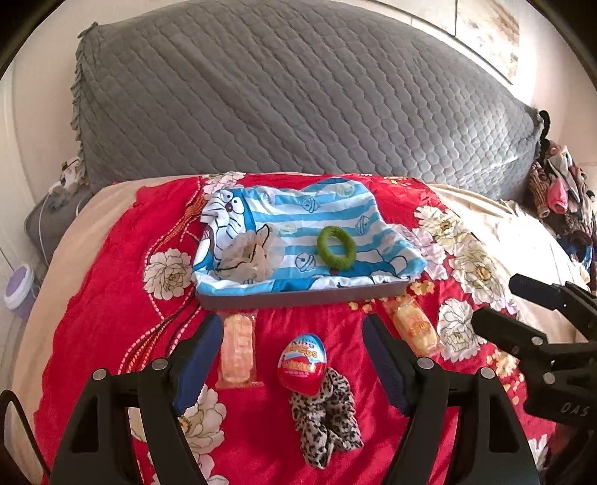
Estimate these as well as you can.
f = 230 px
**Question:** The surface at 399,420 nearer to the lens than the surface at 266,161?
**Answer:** Yes.

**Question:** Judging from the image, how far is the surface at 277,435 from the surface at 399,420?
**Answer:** ~13.8 cm.

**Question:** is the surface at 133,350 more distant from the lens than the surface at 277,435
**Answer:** Yes.

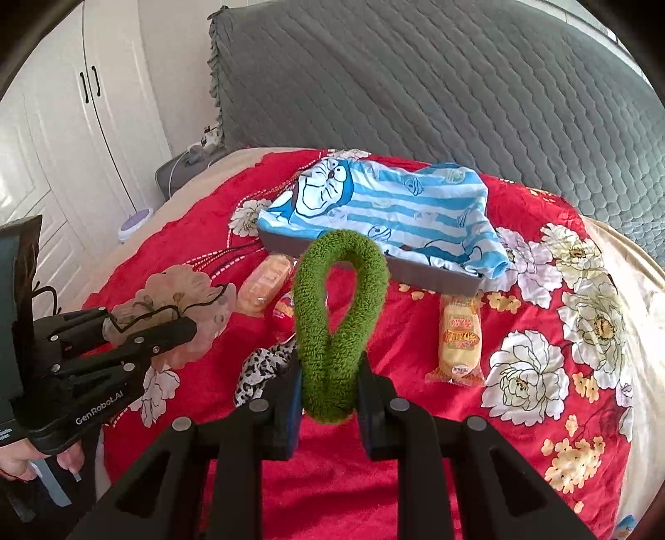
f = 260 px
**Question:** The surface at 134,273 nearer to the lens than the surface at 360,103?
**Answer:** Yes.

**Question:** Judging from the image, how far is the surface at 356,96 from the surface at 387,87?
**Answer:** ~8.9 cm.

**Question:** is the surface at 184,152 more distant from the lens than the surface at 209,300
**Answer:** Yes.

